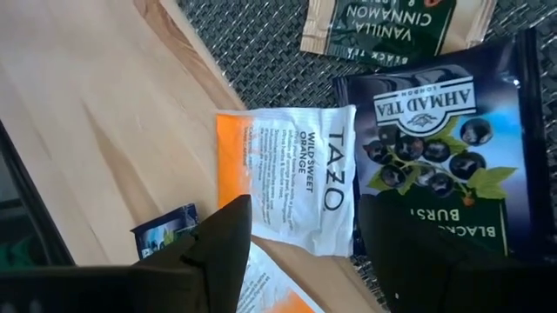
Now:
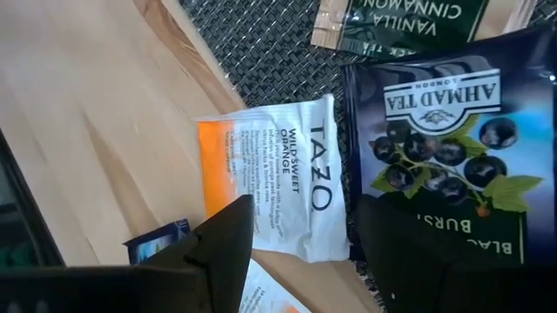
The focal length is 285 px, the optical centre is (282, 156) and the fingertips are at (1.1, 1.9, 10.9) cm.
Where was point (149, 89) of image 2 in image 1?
[150, 86]
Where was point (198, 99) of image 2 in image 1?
[198, 95]
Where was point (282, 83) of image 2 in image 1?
[274, 80]
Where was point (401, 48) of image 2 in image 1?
[381, 52]
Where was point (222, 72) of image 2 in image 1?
[219, 70]
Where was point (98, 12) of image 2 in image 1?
[100, 13]
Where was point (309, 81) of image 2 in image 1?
[298, 78]
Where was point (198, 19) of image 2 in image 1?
[196, 20]
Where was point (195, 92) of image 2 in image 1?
[194, 89]
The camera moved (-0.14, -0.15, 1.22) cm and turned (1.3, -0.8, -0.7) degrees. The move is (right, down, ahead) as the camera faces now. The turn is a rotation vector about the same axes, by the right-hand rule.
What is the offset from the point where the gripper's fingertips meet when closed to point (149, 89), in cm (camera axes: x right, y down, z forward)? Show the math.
In image 1: (150, 86)
Lens distortion: small
With the camera's turn undone = (150, 86) rotated by (-1.3, 0.8, 0.7) degrees = (156, 92)
Disparity in x = 156 − 149 = 7 px, too small to triangulate
Estimated depth ≈ 16.3 cm
Right of the camera = (x − centre x) × depth ÷ focal length = (149 − 282) × 16.3 ÷ 285 = -7.6 cm
Down from the camera = (y − centre y) × depth ÷ focal length = (89 − 156) × 16.3 ÷ 285 = -3.8 cm
From the fingertips = (right, down, depth) − fingertips = (-7.6, -3.8, 16.3) − (1.1, 1.9, 10.9) = (-8.7, -5.7, 5.4) cm
Would closing now pinch that exact spot? no
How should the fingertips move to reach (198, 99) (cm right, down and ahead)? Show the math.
In image 1: (198, 95)
Lens distortion: small
With the camera's turn undone = (198, 95) rotated by (-1.3, 0.8, 0.7) degrees = (203, 101)
Disparity in x = 203 − 198 = 5 px, too small to triangulate
Estimated depth ≈ 14.6 cm
Right of the camera = (x − centre x) × depth ÷ focal length = (198 − 282) × 14.6 ÷ 285 = -4.3 cm
Down from the camera = (y − centre y) × depth ÷ focal length = (99 − 156) × 14.6 ÷ 285 = -2.9 cm
From the fingertips = (right, down, depth) − fingertips = (-4.3, -2.9, 14.6) − (1.1, 1.9, 10.9) = (-5.4, -4.8, 3.7) cm
Would closing now pinch that exact spot? no
